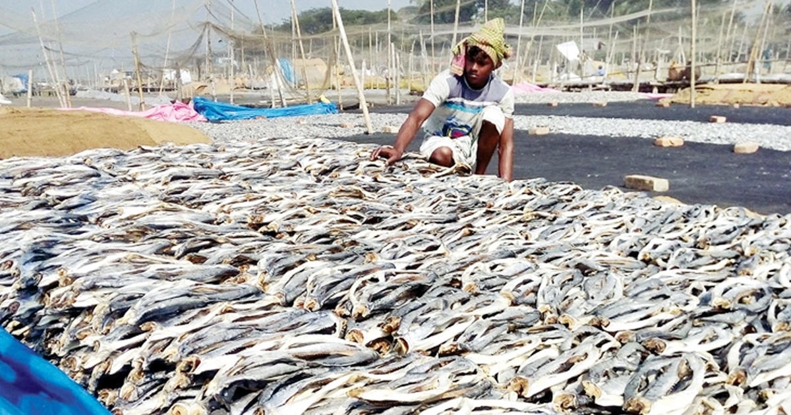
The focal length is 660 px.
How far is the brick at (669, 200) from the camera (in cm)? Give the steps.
Opposite edges: (652, 198), (683, 203)
Actual size ≈ 29.8 cm
Apparent size = √((683 − 652)² + (203 − 198)²) = 31 px
Distance = focal length × actual size / apparent size = 660 × 29.8 / 31 = 634.5 cm
